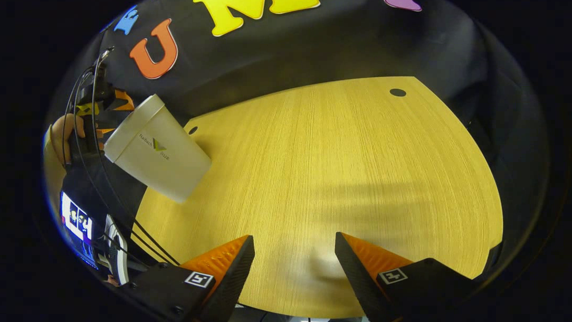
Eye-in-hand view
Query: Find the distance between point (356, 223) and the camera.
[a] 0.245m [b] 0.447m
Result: [a] 0.245m
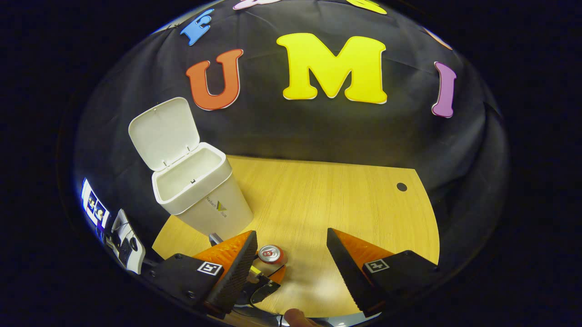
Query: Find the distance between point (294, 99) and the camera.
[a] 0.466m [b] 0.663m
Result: [a] 0.466m
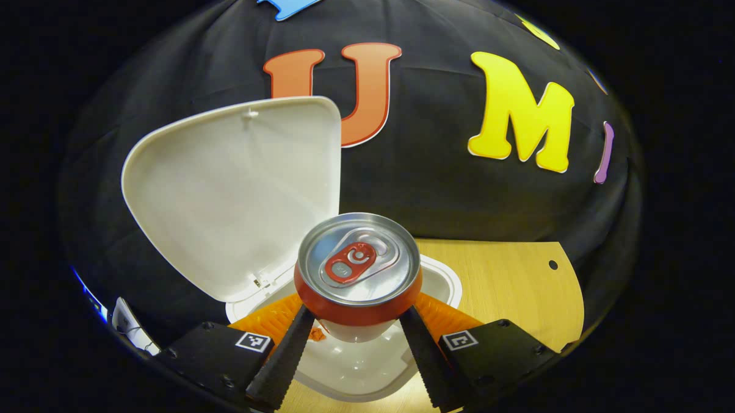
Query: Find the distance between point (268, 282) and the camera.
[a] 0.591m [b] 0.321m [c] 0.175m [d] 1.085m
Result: [c] 0.175m
